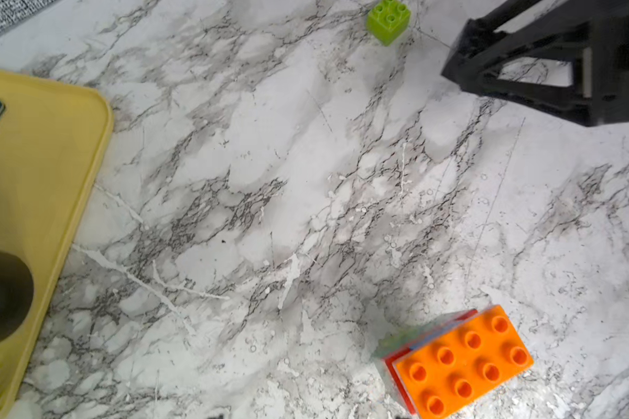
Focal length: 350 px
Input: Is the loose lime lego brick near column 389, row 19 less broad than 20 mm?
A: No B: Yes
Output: A: No
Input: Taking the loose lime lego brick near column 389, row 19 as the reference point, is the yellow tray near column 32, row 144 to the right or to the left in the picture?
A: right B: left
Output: B: left
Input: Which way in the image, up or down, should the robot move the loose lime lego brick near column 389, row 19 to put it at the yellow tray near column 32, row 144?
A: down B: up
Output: A: down
